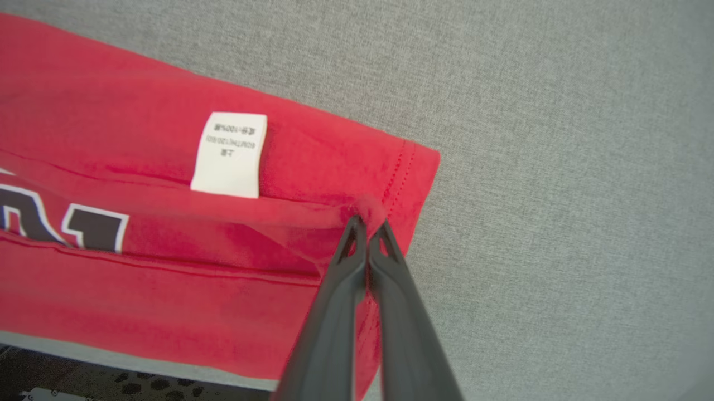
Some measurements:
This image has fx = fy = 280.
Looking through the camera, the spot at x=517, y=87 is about 0.164 m away.
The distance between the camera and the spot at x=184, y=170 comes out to 0.120 m.
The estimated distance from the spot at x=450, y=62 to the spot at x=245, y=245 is 0.152 m.
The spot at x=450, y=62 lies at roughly 0.155 m from the camera.
